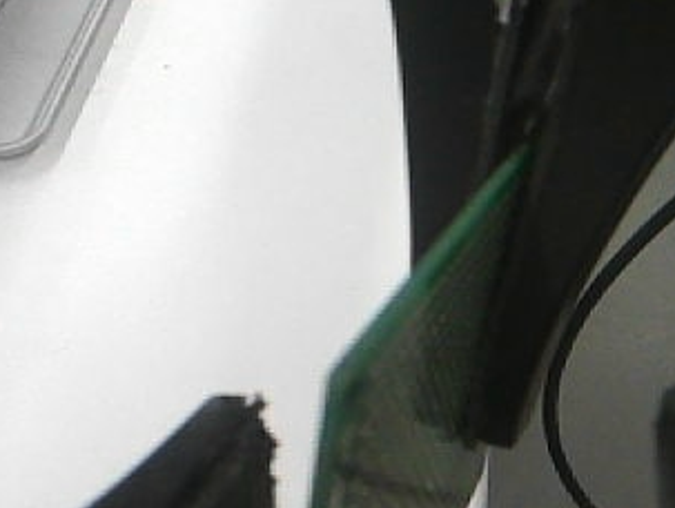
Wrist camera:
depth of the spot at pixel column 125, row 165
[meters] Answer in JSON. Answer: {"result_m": 0.443}
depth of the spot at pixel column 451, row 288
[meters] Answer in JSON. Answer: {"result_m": 0.102}
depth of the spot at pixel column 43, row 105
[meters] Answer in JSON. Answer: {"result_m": 0.457}
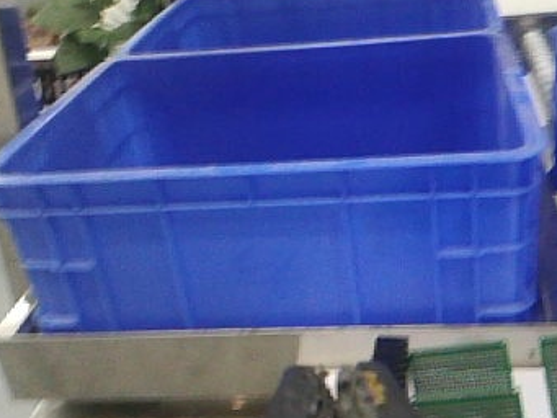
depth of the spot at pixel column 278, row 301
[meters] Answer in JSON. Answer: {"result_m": 0.640}
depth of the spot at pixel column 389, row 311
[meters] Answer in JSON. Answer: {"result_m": 0.629}
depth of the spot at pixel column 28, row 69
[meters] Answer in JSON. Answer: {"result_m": 0.798}
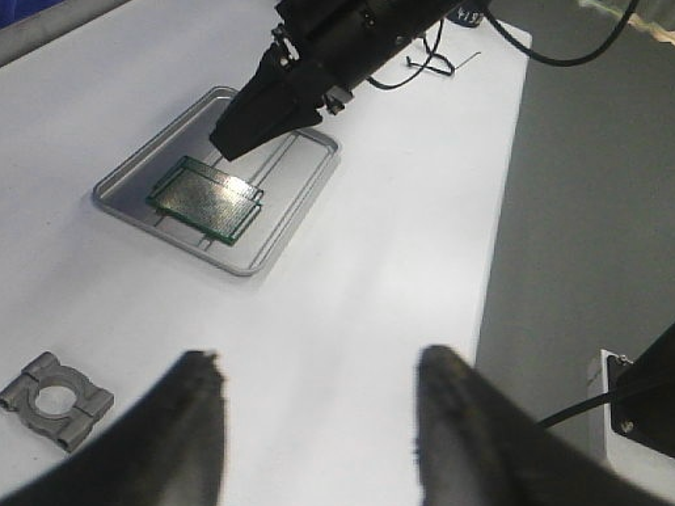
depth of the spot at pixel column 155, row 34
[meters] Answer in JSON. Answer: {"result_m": 0.709}
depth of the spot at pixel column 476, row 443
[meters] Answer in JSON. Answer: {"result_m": 0.088}
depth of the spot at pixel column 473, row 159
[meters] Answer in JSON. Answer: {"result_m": 0.743}
